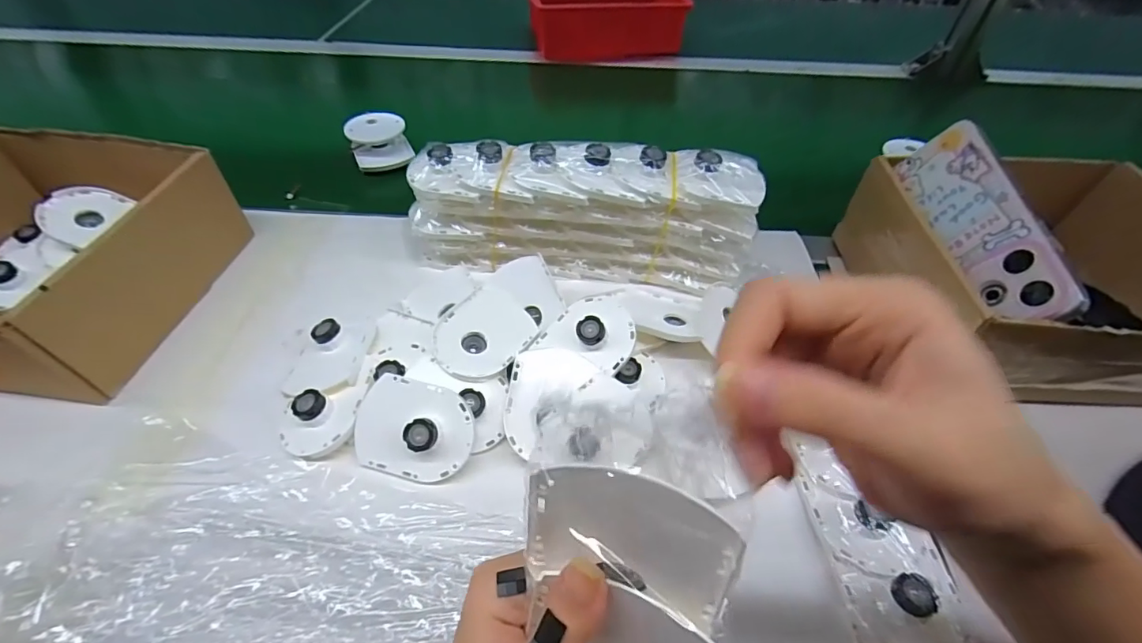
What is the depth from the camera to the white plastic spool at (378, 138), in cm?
54.5
